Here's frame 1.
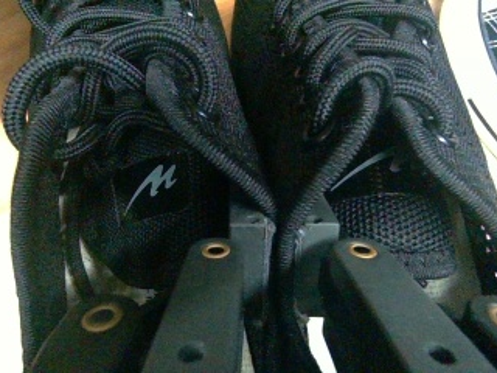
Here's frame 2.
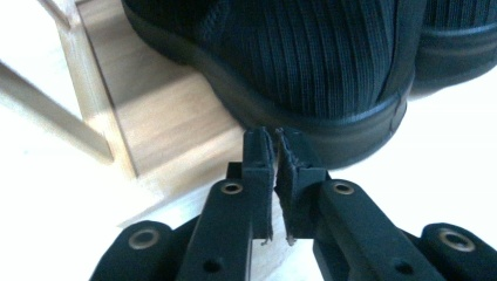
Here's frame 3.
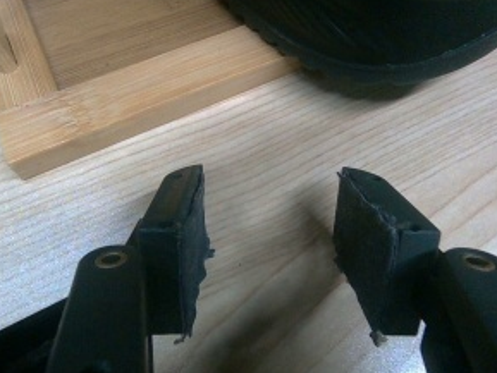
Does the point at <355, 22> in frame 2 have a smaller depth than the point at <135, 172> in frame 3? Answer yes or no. Yes.
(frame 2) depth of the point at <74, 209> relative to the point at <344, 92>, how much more Approximately 5.1cm.
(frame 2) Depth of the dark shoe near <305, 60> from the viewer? Approximately 10.2cm.
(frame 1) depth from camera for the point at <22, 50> Approximately 22.6cm.
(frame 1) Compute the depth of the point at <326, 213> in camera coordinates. Approximately 8.6cm.
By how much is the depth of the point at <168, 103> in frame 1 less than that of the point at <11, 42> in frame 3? 4.4cm.
